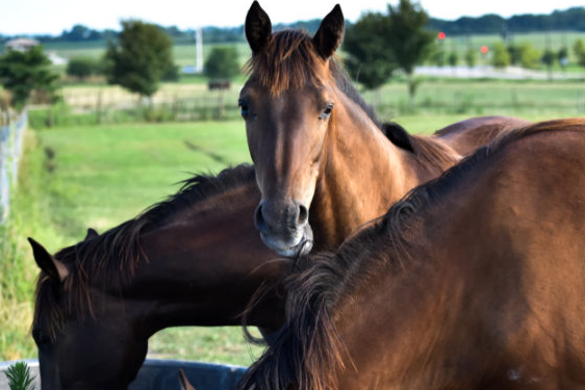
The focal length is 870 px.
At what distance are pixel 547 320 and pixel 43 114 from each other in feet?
128

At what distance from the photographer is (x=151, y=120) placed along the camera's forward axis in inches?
1605

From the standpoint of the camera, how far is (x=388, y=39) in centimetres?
4686

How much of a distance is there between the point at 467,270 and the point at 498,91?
56.5 m

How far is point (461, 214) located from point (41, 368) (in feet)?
6.75

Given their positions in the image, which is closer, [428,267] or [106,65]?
[428,267]

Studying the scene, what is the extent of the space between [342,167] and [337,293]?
3.43ft

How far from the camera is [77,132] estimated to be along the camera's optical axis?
34920 mm

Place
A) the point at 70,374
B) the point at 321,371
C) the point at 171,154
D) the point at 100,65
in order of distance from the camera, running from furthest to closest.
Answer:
the point at 100,65 → the point at 171,154 → the point at 70,374 → the point at 321,371

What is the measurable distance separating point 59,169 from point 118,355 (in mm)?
19005

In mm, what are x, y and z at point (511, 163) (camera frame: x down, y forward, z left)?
(-106, 2904, -738)

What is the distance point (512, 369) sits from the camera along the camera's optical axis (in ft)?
8.69

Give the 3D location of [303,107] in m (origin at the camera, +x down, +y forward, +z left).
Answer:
(-0.34, 3.42, -0.04)

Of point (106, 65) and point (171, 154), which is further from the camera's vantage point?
point (106, 65)

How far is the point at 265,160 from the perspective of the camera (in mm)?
3323

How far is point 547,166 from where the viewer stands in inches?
113

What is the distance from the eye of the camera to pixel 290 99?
3.42 metres

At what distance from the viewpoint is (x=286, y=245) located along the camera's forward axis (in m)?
3.19

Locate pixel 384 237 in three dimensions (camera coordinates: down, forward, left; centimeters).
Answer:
(14, 279, -30)

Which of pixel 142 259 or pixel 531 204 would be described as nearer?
pixel 531 204

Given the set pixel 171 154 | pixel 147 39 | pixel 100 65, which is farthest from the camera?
pixel 100 65

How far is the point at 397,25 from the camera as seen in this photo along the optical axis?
1845 inches

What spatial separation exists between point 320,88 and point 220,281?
99 cm
